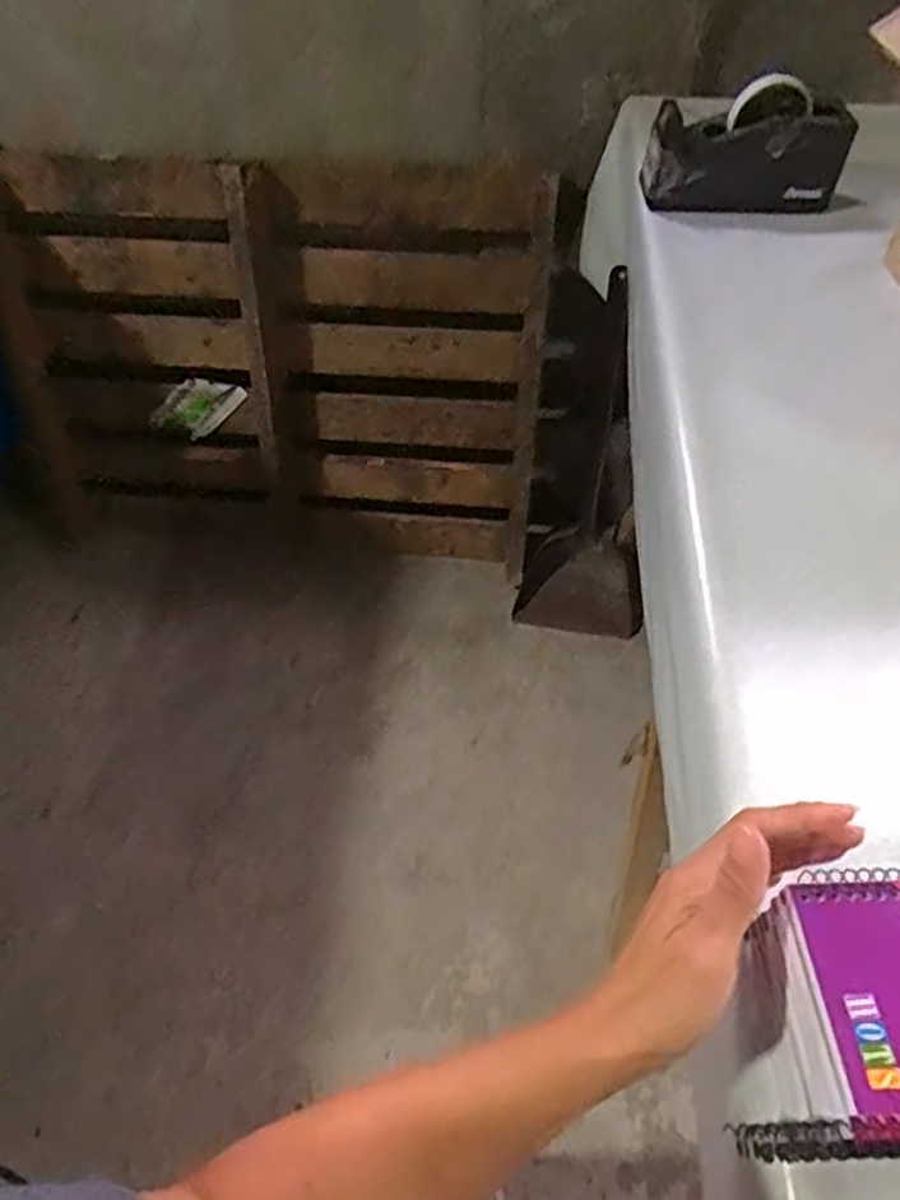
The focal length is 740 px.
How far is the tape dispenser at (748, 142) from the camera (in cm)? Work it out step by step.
Edge pixels: (646, 142), (853, 142)
True span ≈ 21.8 cm
Apparent span = 853 - 646 = 207 px
Depth = focal length · true span / apparent span = 740 · 21.8 / 207 = 77.9 cm
